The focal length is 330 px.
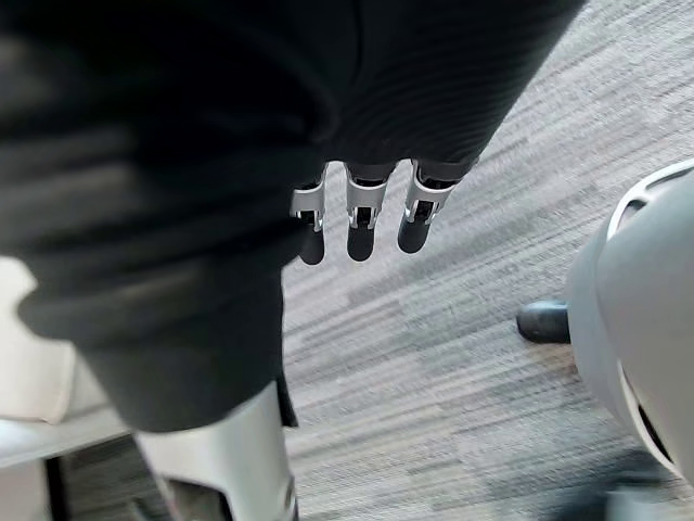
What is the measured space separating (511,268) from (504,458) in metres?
0.30

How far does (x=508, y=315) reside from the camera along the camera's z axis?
0.53 meters

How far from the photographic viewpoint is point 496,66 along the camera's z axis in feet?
0.19

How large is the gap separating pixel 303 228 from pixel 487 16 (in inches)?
1.82

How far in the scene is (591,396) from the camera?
0.47m

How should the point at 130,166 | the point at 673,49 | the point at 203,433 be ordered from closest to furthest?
the point at 130,166 → the point at 203,433 → the point at 673,49

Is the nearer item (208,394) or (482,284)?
(208,394)

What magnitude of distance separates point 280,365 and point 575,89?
0.66m

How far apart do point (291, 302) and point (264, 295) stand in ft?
2.13

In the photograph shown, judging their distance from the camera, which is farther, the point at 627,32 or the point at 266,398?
the point at 627,32

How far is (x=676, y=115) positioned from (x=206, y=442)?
690 millimetres

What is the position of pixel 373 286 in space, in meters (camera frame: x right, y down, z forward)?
(0.070, 0.023, 0.626)

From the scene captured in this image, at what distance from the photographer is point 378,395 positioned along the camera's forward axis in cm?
60.3

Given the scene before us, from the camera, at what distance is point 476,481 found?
0.53 meters

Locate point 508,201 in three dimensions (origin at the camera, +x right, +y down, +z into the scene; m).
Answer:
(0.281, -0.119, 0.537)

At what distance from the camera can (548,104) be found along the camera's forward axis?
52.2 cm

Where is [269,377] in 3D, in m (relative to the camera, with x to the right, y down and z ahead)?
(-0.015, 0.023, 0.072)

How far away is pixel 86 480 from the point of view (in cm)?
89.8

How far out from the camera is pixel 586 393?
47.7cm

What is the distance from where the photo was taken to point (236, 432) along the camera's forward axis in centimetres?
6.6

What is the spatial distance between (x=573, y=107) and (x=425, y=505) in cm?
68.7

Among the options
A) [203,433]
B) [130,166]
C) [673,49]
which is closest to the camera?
[130,166]

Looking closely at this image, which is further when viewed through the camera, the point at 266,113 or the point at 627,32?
the point at 627,32
